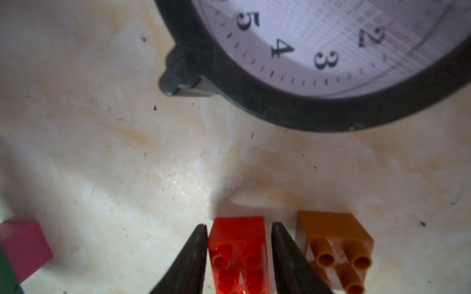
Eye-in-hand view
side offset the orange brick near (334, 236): 1.9 inches to the right
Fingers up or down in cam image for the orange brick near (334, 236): up
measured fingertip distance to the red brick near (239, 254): 0.4 inches
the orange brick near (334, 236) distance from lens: 3.2 inches
